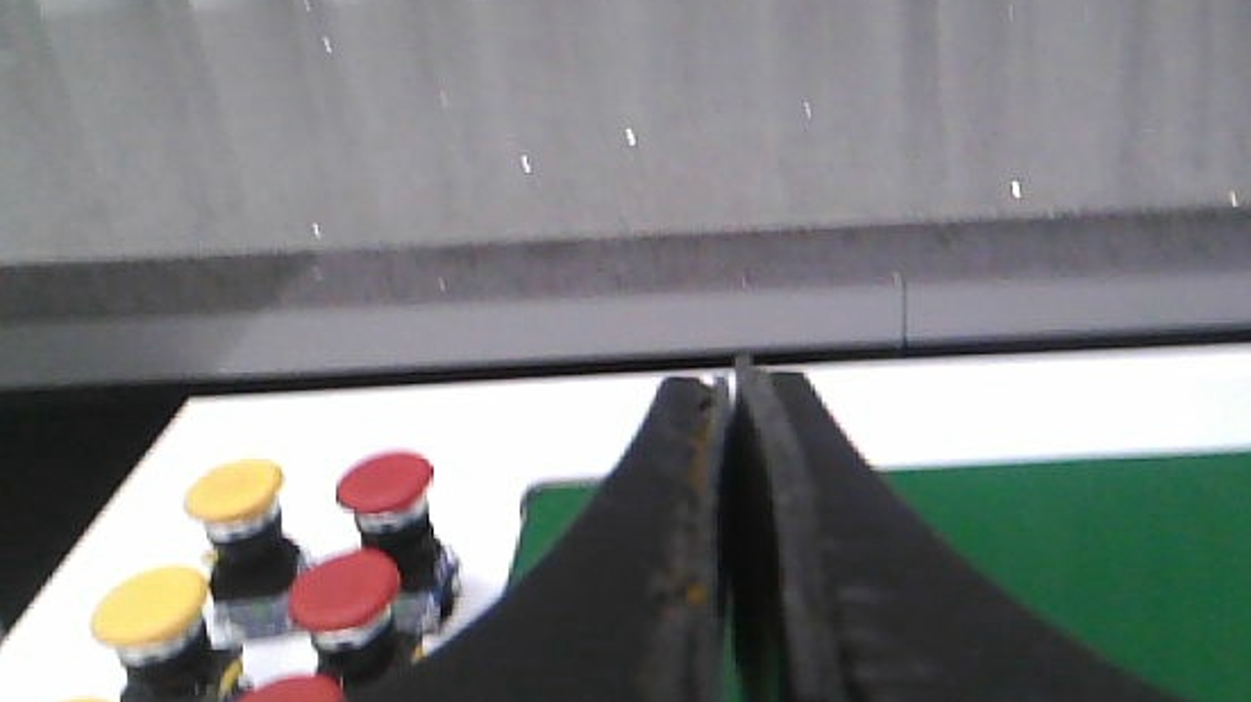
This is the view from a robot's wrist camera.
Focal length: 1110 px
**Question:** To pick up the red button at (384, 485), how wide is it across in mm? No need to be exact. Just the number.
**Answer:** 36

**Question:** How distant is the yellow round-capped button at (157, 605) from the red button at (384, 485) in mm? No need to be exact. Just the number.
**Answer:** 87

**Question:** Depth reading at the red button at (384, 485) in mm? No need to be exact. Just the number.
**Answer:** 445

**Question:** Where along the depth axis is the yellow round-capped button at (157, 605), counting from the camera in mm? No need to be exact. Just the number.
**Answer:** 392

